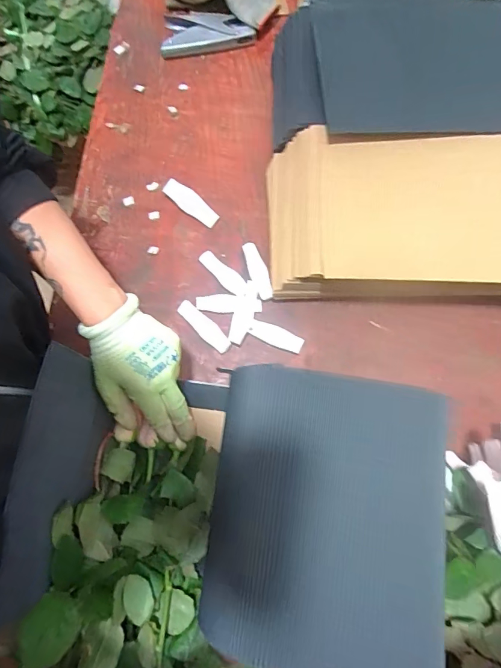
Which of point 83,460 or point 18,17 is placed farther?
point 18,17

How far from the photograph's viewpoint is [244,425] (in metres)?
0.36

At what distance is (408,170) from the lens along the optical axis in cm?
52.0

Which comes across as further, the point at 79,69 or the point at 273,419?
the point at 79,69

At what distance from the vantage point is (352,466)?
0.32 meters

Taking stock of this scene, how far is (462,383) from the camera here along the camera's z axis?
1.863 feet

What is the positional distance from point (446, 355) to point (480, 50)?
18.46 inches

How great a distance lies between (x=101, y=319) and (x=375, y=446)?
27.6 cm

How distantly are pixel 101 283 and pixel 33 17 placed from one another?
112.9 cm

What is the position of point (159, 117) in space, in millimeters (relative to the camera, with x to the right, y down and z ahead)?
(-147, -350, 676)

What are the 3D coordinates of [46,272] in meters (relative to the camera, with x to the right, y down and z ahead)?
(-0.195, -0.059, 0.401)

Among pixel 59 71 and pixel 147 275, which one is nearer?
pixel 147 275

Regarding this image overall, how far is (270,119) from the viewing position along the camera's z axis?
676 mm

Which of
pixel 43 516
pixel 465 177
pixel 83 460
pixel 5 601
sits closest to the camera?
pixel 5 601

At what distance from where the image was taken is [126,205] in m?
0.64

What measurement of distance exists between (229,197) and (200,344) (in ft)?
0.76

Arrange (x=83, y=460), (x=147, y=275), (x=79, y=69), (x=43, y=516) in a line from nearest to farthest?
(x=43, y=516), (x=83, y=460), (x=147, y=275), (x=79, y=69)

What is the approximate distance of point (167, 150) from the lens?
664mm

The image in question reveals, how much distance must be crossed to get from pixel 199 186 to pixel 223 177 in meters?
0.04

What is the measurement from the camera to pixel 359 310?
59.4 centimetres

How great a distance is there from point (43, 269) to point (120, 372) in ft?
0.40

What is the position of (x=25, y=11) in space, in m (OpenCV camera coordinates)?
(-0.595, -0.852, 1.109)

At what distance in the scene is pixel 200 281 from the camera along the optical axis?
0.60 metres
